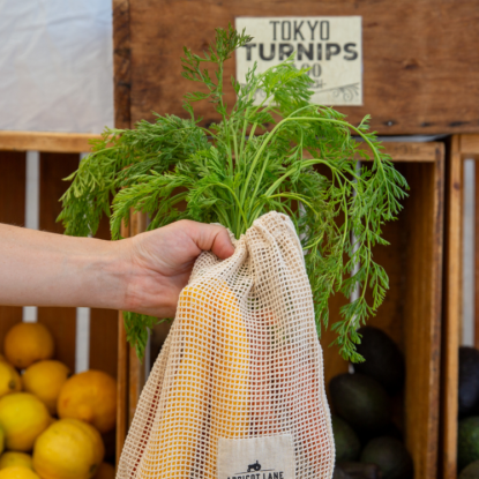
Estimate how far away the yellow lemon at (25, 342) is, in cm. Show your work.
Edges: (4, 345), (54, 345)
True span ~ 12.1 cm
Apparent span = 54 - 4 = 50 px
Focal length ~ 690 px
Depth = focal length * true span / apparent span = 690 * 12.1 / 50 = 167.0 cm
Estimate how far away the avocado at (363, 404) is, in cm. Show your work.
Edges: (360, 373), (360, 435)
True span ~ 13.7 cm
Apparent span = 435 - 373 = 62 px
Depth = focal length * true span / apparent span = 690 * 13.7 / 62 = 152.5 cm
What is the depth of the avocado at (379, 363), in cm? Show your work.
Edges: (361, 327), (395, 391)
True span ~ 16.9 cm
Apparent span = sqrt((395 - 361)**2 + (391 - 327)**2) = 72 px
Depth = focal length * true span / apparent span = 690 * 16.9 / 72 = 162.0 cm
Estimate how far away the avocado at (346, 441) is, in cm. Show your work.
Edges: (334, 414), (339, 463)
True span ~ 10.6 cm
Apparent span = sqrt((339 - 334)**2 + (463 - 414)**2) = 49 px
Depth = focal length * true span / apparent span = 690 * 10.6 / 49 = 149.3 cm
